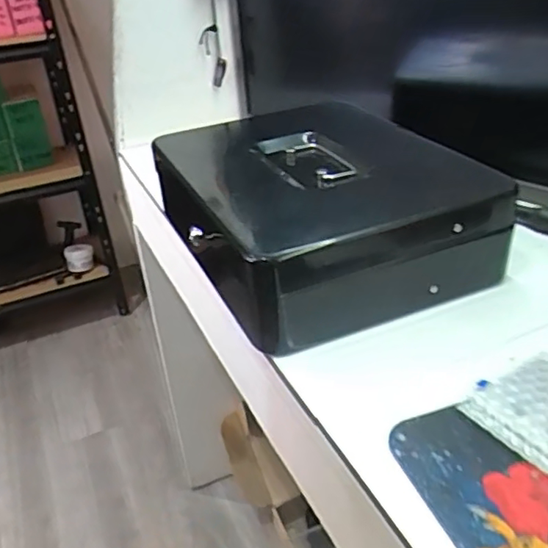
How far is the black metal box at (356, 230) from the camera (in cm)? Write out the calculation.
Opposite edges: (165, 214), (515, 214)
Real size ~ 33.1 cm
Size in the image = 515 - 165 = 350 px
Focal length ~ 580 px
Depth = focal length * real size / size in the image = 580 * 33.1 / 350 = 54.9 cm
